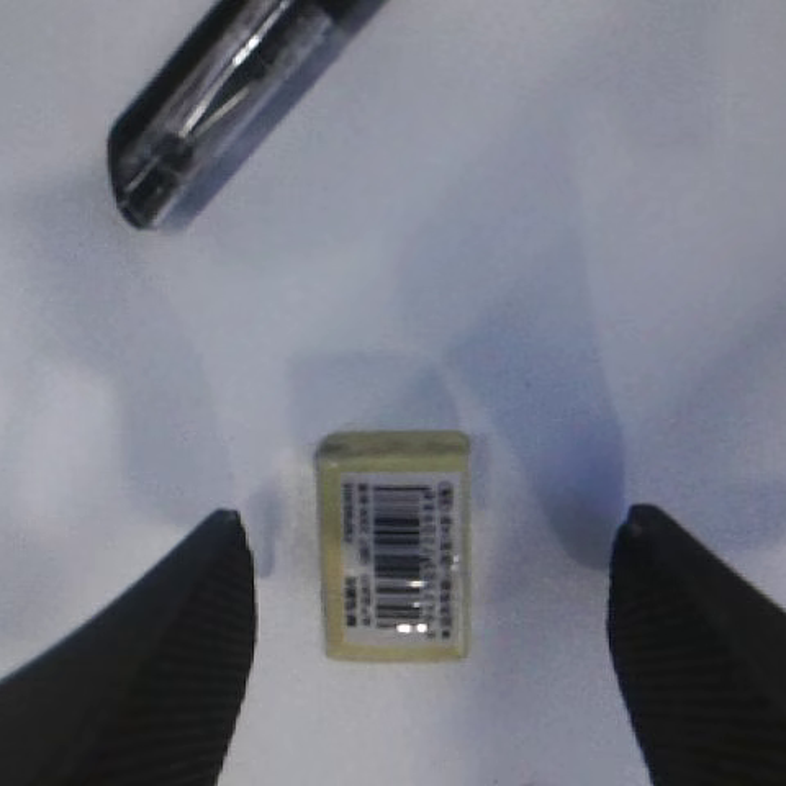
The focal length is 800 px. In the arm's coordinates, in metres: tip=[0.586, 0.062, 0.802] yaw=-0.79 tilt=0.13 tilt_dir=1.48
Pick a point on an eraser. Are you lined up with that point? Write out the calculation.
Eraser: at (395, 546)
Spot straight below the gripper: (428, 529)
Offset right in the image ≈ -0.004 m
Offset up in the image ≈ 0.001 m
Image right, in the arm's axes = (cos(yaw), sin(yaw)) = (cos(-0.79), sin(-0.79)) = (0.704, -0.710)
Image up, in the arm's axes = (-sin(yaw), cos(yaw)) = (0.710, 0.704)
Move = offset right × image right + offset up × image up = -0.004 × (0.704, -0.710) + 0.001 × (0.710, 0.704) = (-0.002, 0.004) m
Goal = tip + move = (0.586, 0.062) + (-0.002, 0.004) = (0.584, 0.066) m
Length of the move = √((-0.002)² + 0.004²) = 0.004 m
Lined up (within 0.02 m)? 0.004 < 0.02, so yes
